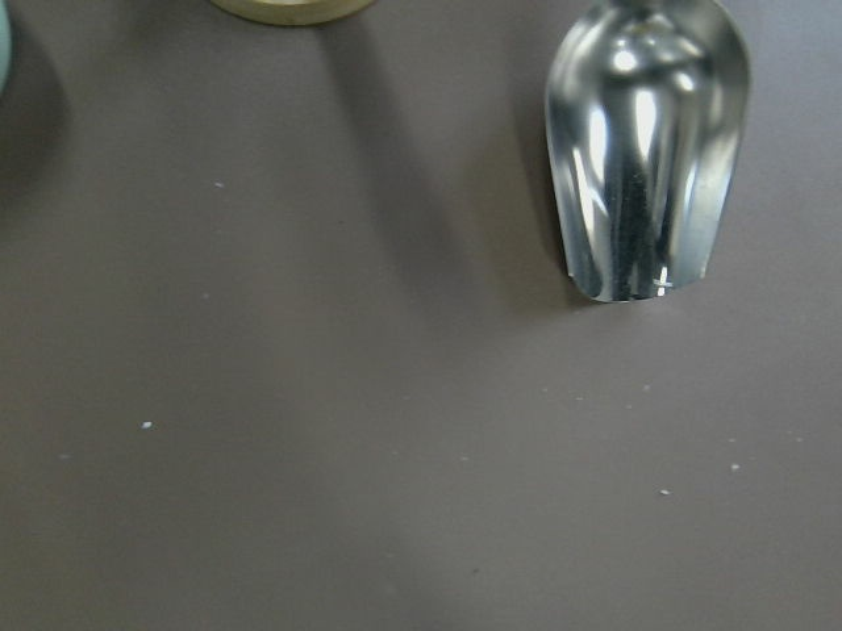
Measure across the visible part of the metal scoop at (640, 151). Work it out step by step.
True size ≈ 9.2 cm
Endpoints: (550, 151), (737, 151)
Apparent size = 737 − 550 = 187 px
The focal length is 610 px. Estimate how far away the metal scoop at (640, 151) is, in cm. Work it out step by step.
Distance = focal length × true size ÷ apparent size = 610 × 9.2 ÷ 187 = 30.0 cm
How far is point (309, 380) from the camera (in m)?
0.313
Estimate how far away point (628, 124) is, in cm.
29.7
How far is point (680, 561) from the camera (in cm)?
31.8
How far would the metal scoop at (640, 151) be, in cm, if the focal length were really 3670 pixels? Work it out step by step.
Distance = focal length × true size ÷ apparent size = 3670 × 9.2 ÷ 187 = 180.6 cm
